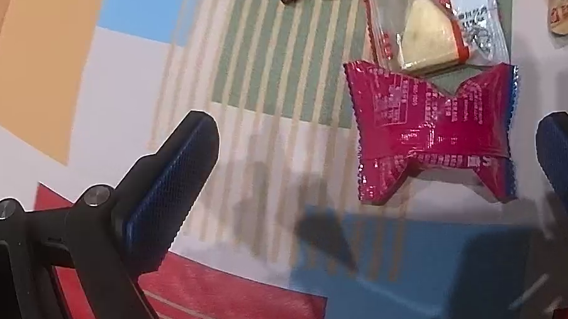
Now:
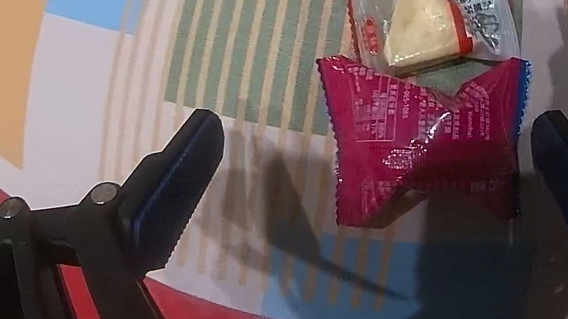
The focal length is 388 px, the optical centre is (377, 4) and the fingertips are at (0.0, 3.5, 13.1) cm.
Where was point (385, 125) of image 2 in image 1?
[399, 111]
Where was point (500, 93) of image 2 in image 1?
[492, 89]
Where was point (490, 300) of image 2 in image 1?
[492, 277]
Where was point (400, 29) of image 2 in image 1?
[411, 40]
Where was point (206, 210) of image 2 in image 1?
[245, 195]
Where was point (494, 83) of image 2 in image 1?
[487, 81]
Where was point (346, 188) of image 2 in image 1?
[367, 167]
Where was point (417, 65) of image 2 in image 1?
[425, 69]
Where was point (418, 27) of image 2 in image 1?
[425, 39]
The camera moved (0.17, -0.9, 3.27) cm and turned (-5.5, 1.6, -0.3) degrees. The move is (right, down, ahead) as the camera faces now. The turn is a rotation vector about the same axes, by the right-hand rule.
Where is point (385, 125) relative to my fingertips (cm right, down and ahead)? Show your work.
Same point in image 1: (399, 111)
Lens distortion: small
With the camera's turn undone = (399, 111) rotated by (5.5, -1.6, 0.3) degrees = (387, 72)
Disparity in y = 72 - 125 = -53 px
Pixels from centre = 72 - 4 = 68 px
Depth = (focal length * move down - pixels from centre * move ahead) / disparity = (388 * (-0.9) - 68 * 3.27) / (-53) = (-349.2 - 222.36) / (-53) = -571.56 / (-53) = 10.8 cm
Right of the camera ~ 0.3 cm
Down from the camera ~ 3.5 cm
Offset = (right, down, depth) - fingertips = (0.3, 3.5, 10.8) - (0.0, 3.5, 13.1) = (0.3, 0.0, -2.3) cm
Between the fingers? yes
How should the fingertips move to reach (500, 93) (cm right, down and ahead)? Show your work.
Same point in image 1: (492, 89)
Lens distortion: small
With the camera's turn undone = (492, 89) rotated by (5.5, -1.6, 0.3) degrees = (478, 51)
Disparity in y = 51 - 93 = -42 px
Pixels from centre = 51 - 4 = 47 px
Depth = (focal length * move down - pixels from centre * move ahead) / disparity = (388 * (-0.9) - 47 * 3.27) / (-42) = (-349.2 - 153.69) / (-42) = -502.89 / (-42) = 12.0 cm
Right of the camera ~ 4.0 cm
Down from the camera ~ 2.9 cm
Offset = (right, down, depth) - fingertips = (4.0, 2.9, 12.0) - (0.0, 3.5, 13.1) = (4.0, -0.6, -1.1) cm
Between the fingers? maybe
